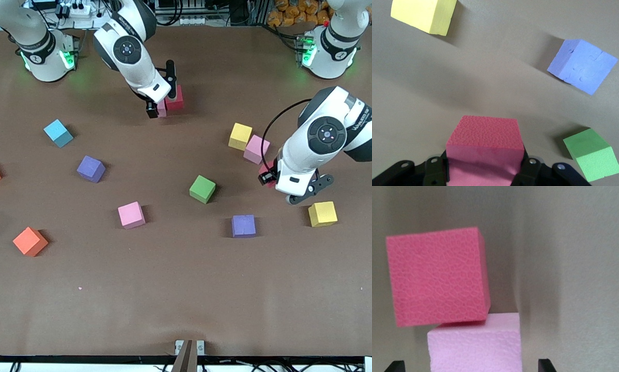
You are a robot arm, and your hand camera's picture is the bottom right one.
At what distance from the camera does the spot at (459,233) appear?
14.5 cm.
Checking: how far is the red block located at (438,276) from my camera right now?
14.5 cm.
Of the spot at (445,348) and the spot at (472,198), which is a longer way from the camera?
The spot at (472,198).
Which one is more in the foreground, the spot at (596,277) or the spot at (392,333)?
The spot at (596,277).
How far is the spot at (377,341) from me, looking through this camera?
22.6 cm.
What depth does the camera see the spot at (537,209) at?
19.8 cm.
